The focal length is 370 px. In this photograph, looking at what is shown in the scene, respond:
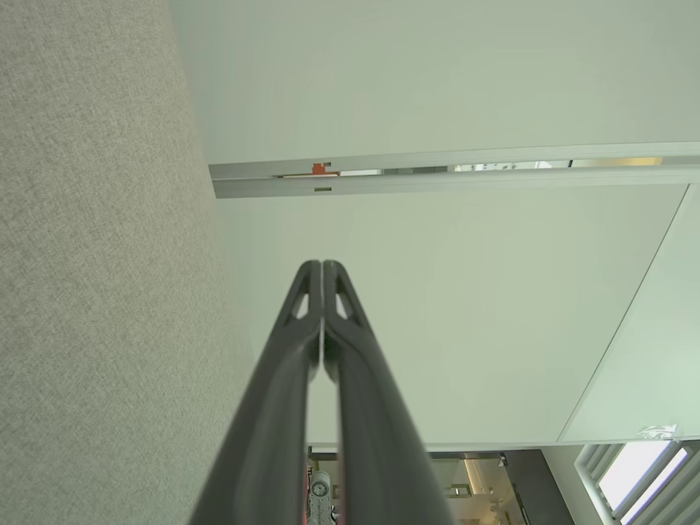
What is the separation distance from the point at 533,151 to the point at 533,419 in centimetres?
93.1

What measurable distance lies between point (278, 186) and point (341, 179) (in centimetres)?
13.2

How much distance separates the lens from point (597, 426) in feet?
4.125

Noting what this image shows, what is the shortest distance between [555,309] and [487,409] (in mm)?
426

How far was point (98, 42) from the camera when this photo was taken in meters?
0.203

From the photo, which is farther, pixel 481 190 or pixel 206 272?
pixel 481 190

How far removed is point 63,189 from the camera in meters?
0.175

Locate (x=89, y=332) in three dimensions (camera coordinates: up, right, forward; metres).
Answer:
(-0.042, -0.151, 0.194)

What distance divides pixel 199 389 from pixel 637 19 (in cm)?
85.6

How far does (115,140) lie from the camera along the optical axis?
22.0 cm

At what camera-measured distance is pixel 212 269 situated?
396mm

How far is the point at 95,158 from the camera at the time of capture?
200mm

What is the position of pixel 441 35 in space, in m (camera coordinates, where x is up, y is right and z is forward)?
(0.379, 0.153, 0.609)

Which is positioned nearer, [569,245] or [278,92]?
[278,92]

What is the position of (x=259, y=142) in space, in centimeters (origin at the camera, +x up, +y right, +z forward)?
(23.6, -17.6, 69.1)

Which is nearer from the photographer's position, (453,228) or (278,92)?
(278,92)

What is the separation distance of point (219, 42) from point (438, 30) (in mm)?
371

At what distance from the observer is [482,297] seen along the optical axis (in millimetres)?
947

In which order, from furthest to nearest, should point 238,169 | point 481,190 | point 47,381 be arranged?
point 481,190 → point 238,169 → point 47,381

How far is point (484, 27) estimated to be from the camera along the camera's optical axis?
60.6 centimetres

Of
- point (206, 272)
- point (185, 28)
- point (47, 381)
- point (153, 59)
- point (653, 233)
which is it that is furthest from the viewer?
point (653, 233)

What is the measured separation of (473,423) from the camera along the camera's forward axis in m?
1.259

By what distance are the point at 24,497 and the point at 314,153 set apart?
0.654 meters
